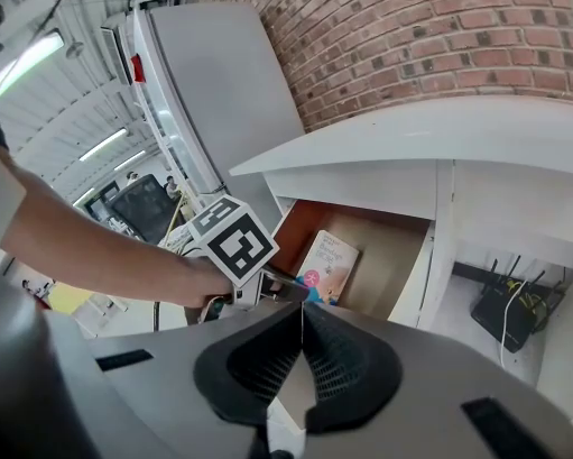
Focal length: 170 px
[INFO] proximity winner point <310, 93> vs point <236, 237>: Point <236, 237>.
[INFO] farther of point <397, 286> and point <230, 126>: Point <230, 126>.
[INFO] point <314, 281> depth (from camera): 29 cm.
[INFO] point <304, 219> distance from lens: 40 cm.
[INFO] point <313, 124> range from camera: 73 cm.
